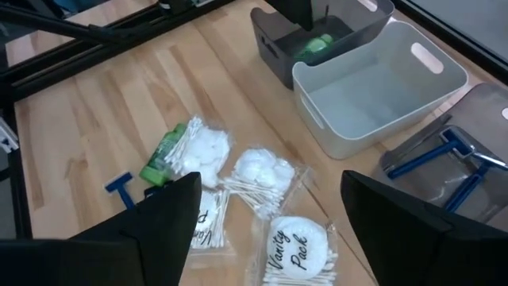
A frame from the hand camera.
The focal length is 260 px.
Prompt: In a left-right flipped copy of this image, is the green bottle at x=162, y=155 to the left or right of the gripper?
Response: Right

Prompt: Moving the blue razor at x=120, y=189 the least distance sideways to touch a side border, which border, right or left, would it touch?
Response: Left

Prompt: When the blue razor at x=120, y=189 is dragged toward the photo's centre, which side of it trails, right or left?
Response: Left

